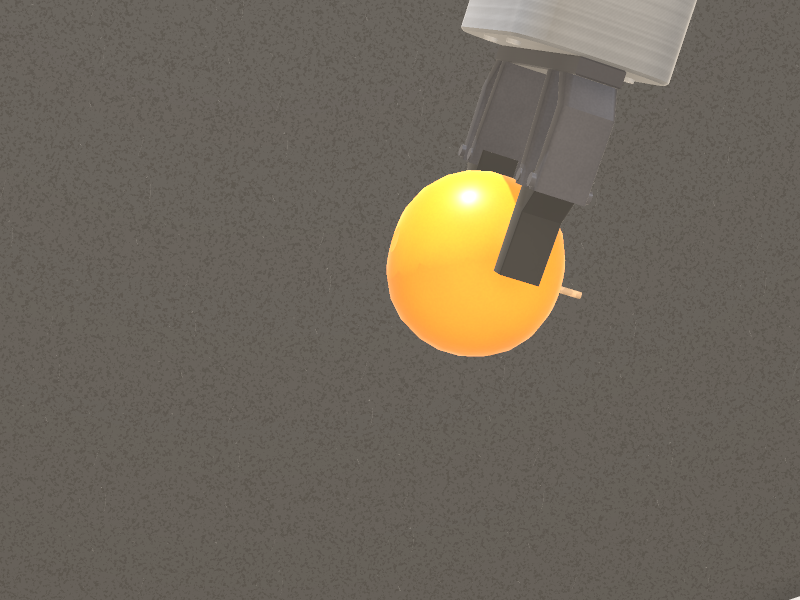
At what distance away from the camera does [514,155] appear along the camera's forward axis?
664mm

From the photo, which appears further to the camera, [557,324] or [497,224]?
[557,324]

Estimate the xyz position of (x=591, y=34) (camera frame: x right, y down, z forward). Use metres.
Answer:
(0.060, -0.083, 0.571)

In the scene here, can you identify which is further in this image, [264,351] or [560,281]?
[264,351]

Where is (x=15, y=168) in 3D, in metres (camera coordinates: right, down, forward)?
(-0.583, -0.199, 2.763)

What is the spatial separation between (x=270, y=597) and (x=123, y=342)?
18.57 inches

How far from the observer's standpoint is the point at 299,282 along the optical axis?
2.832 metres

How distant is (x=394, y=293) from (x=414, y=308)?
12 millimetres

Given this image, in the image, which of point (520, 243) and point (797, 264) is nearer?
point (520, 243)

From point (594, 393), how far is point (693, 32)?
1.929 ft

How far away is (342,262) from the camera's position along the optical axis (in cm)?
283.4

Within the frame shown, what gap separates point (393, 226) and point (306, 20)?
34.3cm

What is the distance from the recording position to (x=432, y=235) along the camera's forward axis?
60.8 centimetres

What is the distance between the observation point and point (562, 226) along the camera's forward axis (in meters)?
2.860

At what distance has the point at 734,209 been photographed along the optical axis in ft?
9.460

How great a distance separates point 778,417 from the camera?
294.2 cm

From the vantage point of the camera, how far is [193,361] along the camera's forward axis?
283.4cm

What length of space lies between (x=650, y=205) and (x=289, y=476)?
28.00 inches

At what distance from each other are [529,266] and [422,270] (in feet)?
0.123

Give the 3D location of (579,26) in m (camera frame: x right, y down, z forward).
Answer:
(0.056, -0.086, 0.571)

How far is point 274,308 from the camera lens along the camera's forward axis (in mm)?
2834
